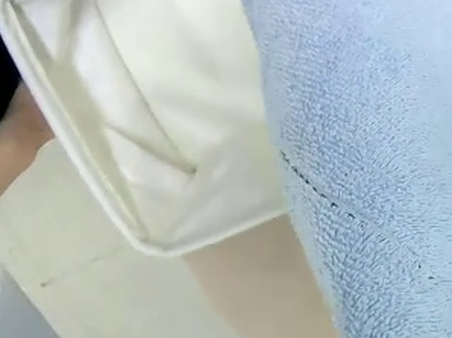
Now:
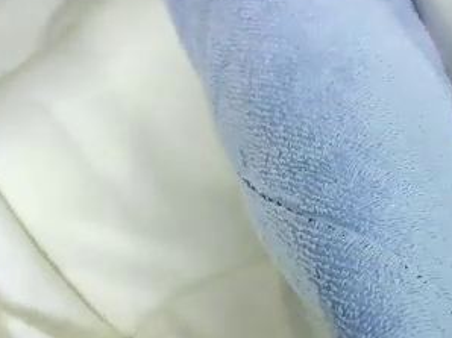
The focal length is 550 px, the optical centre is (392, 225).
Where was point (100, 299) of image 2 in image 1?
[175, 134]
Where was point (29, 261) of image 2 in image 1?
[127, 96]
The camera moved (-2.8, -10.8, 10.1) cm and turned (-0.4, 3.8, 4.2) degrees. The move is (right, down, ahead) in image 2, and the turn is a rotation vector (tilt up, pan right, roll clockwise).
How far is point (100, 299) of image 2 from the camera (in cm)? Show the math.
In image 1: (175, 134)
Lens distortion: too large to triangulate
Depth by eye ≈ 30.3 cm
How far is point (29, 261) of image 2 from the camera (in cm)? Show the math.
In image 1: (127, 96)
Lens distortion: too large to triangulate
Depth by eye ≈ 27.0 cm
